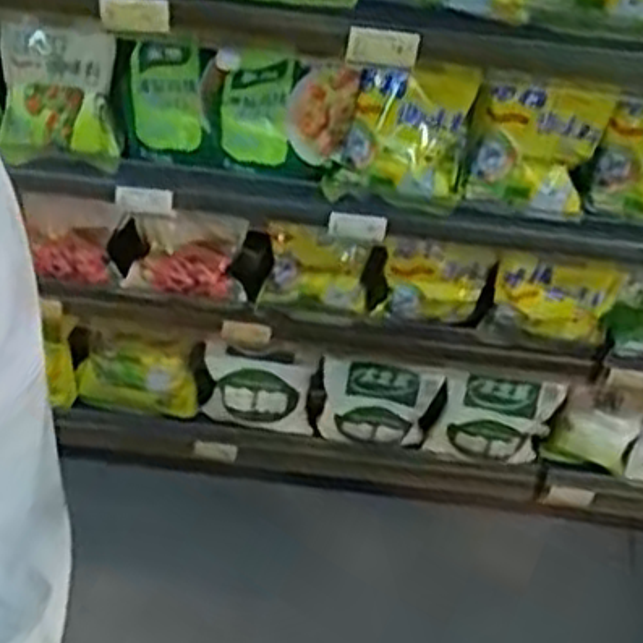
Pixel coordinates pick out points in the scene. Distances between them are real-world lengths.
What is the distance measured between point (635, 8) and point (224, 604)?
102.9 cm

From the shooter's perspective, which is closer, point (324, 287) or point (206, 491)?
point (324, 287)

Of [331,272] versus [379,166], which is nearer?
[379,166]

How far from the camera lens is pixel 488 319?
4.469 feet

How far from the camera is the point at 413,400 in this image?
58.39 inches

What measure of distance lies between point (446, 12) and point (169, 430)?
33.32 inches

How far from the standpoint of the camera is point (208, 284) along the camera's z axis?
1371 millimetres

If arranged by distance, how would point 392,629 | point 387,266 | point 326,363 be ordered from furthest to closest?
point 392,629 → point 326,363 → point 387,266

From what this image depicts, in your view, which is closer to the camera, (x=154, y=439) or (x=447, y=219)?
(x=447, y=219)

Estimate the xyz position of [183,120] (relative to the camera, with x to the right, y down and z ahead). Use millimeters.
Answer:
(-151, -220, 1126)

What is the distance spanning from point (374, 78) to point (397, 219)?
17.9cm

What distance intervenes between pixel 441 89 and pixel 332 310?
380 mm

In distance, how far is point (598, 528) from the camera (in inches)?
66.04

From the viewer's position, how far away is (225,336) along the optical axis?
4.616 feet

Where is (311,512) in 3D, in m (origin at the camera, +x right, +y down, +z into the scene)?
(-0.017, 0.316, 1.745)

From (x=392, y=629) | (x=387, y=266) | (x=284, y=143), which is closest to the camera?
(x=284, y=143)

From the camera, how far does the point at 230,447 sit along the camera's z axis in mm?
1557

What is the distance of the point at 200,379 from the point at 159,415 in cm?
9.0

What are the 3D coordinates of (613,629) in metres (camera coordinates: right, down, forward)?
(0.438, 0.463, 1.631)

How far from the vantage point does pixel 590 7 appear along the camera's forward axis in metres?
0.951

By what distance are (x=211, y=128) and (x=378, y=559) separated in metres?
0.851

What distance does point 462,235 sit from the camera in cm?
121.5

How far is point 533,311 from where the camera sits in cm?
133.1
